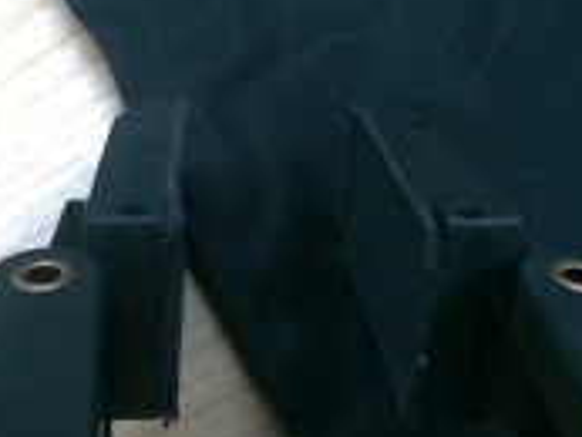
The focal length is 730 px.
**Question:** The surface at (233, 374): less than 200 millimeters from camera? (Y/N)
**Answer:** Y

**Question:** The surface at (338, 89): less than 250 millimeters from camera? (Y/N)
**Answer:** Y

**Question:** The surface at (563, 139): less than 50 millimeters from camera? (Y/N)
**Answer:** N

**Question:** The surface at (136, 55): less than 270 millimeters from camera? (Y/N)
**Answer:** Y

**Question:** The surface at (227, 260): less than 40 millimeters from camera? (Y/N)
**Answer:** N

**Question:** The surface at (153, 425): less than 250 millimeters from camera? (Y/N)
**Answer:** Y

